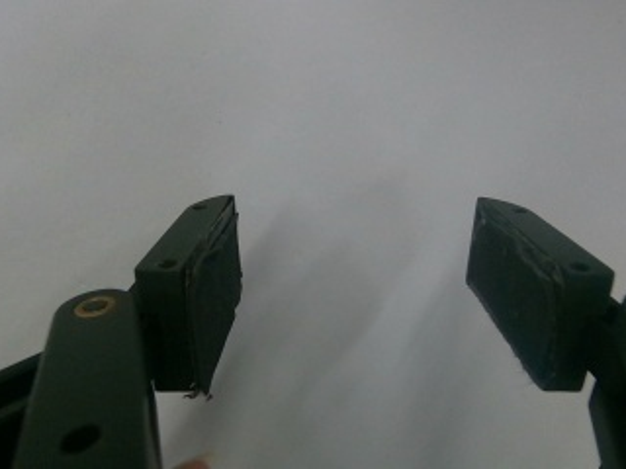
Could you figure out which of the point at 362,184 and the point at 159,327 is farther away? Answer: the point at 362,184
What's the z-distance of the point at 452,85 from the camera? Answer: approximately 144 millimetres
Tell me how far into the scene the point at 339,85 sits, measured from the camera. Answer: approximately 140 millimetres
What distance is the point at 323,438 from the camera at? Answer: approximately 123 millimetres
